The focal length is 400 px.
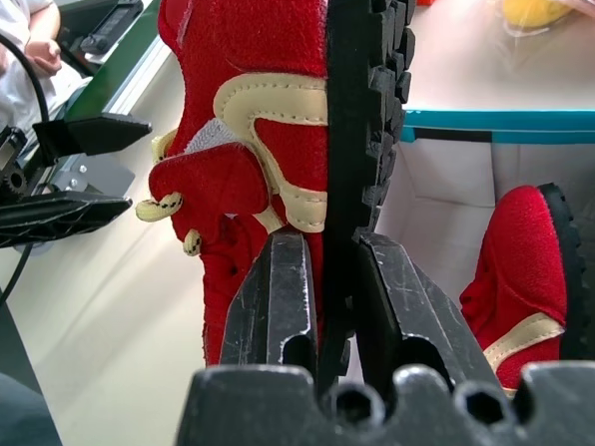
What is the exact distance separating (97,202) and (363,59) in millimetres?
178

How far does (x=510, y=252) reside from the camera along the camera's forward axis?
0.164m

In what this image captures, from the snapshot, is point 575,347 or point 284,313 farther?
point 575,347

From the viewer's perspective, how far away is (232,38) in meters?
0.073

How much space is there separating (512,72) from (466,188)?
120 millimetres

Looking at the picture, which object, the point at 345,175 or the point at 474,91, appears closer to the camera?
the point at 345,175

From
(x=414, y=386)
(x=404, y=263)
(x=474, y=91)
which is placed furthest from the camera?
(x=474, y=91)

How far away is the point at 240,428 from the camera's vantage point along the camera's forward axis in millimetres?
42

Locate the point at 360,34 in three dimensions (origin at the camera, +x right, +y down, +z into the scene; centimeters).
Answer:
(1.1, -3.2, 6.7)

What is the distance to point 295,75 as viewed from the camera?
0.230 ft

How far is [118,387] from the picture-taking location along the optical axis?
30.5 cm

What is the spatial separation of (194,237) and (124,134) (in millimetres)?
176

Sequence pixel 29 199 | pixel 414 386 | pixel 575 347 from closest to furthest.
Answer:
pixel 414 386
pixel 575 347
pixel 29 199

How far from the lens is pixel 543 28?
0.297 meters

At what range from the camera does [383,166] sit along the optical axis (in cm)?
8.5

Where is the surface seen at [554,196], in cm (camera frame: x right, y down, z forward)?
(11.0, -1.2, 16.7)

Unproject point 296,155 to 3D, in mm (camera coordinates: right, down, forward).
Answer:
(0, -13, 78)

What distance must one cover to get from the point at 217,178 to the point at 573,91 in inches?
10.68

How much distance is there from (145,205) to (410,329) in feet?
0.282

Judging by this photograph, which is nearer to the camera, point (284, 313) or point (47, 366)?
point (284, 313)

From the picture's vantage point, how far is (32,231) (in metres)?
0.198

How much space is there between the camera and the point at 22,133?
228 millimetres

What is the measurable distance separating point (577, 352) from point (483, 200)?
115 mm
